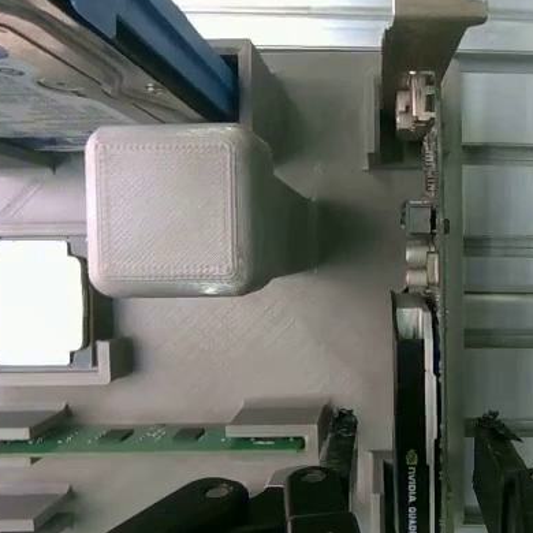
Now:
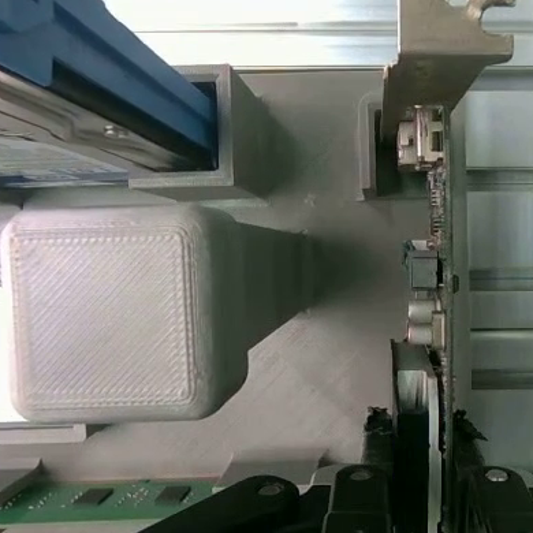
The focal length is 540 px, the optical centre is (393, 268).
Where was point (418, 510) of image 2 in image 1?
[417, 428]
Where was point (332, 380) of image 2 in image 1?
[336, 336]
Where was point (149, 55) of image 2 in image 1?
[187, 25]
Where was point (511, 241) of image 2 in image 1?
[503, 211]
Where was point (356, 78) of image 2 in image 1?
[361, 58]
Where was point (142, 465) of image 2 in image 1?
[160, 410]
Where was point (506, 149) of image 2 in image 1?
[500, 127]
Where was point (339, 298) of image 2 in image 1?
[344, 260]
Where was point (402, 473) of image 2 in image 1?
[399, 395]
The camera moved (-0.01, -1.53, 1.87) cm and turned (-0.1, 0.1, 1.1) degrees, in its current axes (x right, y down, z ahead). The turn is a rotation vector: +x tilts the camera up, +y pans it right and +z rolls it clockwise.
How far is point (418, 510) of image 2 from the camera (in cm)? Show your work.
In image 1: (417, 428)
Lens distortion: small
Corrected for the turn = (417, 428) rotated by (0.1, -0.1, -1.1) degrees = (419, 426)
Shift in y = 426 − 510 = -84 px
Pixels from centre = 426 − 268 = 158 px
Depth = (focal length × move down − pixels from centre × move ahead) / shift = (540 × (-1.53) − 158 × 1.87) / (-84) = (-826.2 − 295.46) / (-84) = -1121.66 / (-84) = 13.4 cm
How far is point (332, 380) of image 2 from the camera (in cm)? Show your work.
In image 1: (336, 336)
Lens distortion: small
Corrected for the turn = (336, 336) rotated by (0.1, -0.1, -1.1) degrees = (336, 336)
Shift in y = 336 − 380 = -44 px
Pixels from centre = 336 − 268 = 68 px
Depth = (focal length × move down − pixels from centre × move ahead) / shift = (540 × (-1.53) − 68 × 1.87) / (-44) = (-826.2 − 127.16) / (-44) = -953.36 / (-44) = 21.7 cm
